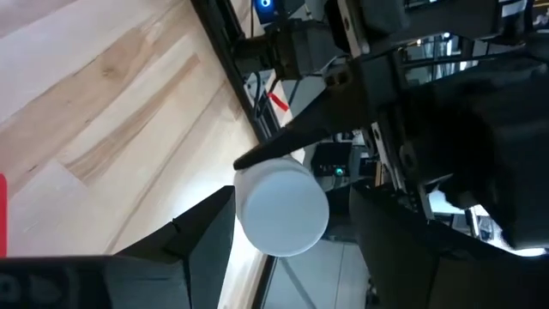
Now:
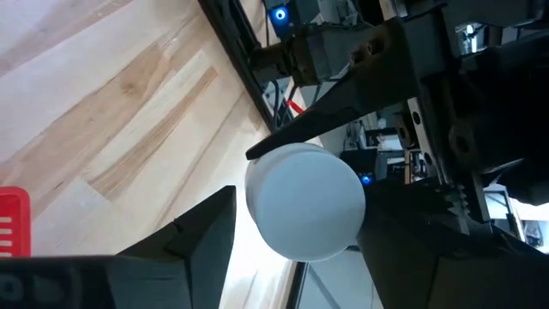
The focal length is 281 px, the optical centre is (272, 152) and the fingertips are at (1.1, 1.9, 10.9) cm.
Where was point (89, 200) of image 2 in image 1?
[65, 184]
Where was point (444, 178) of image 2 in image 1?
[398, 184]
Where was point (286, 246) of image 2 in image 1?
[267, 244]
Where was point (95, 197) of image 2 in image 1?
[71, 182]
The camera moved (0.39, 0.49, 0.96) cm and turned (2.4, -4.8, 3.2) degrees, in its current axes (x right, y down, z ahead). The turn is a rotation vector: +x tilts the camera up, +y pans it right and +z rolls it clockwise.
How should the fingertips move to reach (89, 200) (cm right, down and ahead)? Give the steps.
In image 1: (65, 184)
Lens distortion: small
Corrected for the turn = (65, 184) rotated by (-2.4, 4.8, -3.2) degrees = (100, 204)
Shift in x = 100 - 89 = 11 px
Pixels from centre = 100 - 272 = -172 px
Depth = (focal length * move right - pixels from centre * move ahead) / shift = (281 * 0.39 - (-172) * 0.96) / 11 = (109.59 - (-165.12)) / 11 = 274.71 / 11 = 25.0 cm
Right of the camera ≈ -16.5 cm
Down from the camera ≈ 4.3 cm
From the fingertips = (right, down, depth) - fingertips = (-16.5, 4.3, 25.0) - (1.1, 1.9, 10.9) = (-17.6, 2.4, 14.1) cm
Between the fingers? no
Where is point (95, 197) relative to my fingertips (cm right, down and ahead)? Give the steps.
In image 1: (71, 182)
Lens distortion: small
Corrected for the turn = (71, 182) rotated by (-2.4, 4.8, -3.2) degrees = (106, 202)
Shift in x = 106 - 95 = 11 px
Pixels from centre = 106 - 272 = -166 px
Depth = (focal length * move right - pixels from centre * move ahead) / shift = (281 * 0.39 - (-166) * 0.96) / 11 = (109.59 - (-159.36)) / 11 = 268.95 / 11 = 24.4 cm
Right of the camera ≈ -15.6 cm
Down from the camera ≈ 4.0 cm
From the fingertips = (right, down, depth) - fingertips = (-15.6, 4.0, 24.4) - (1.1, 1.9, 10.9) = (-16.7, 2.1, 13.5) cm
Between the fingers? no
